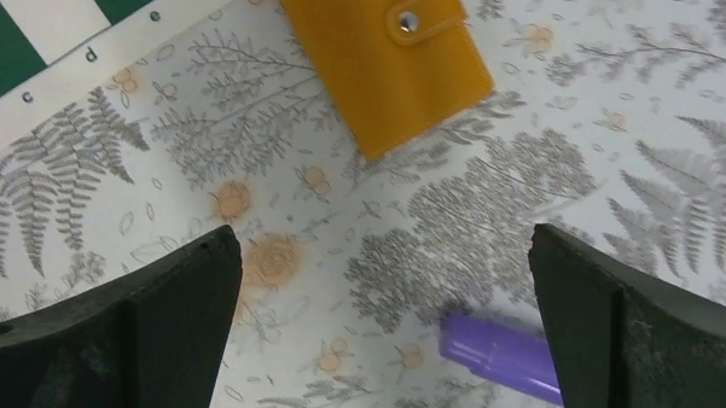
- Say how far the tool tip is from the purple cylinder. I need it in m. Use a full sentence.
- From the fingertips, the distance to the purple cylinder comes to 0.163 m.
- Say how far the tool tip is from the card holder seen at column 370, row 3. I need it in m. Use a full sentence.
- From the fingertips, the distance to the card holder comes to 0.148 m.
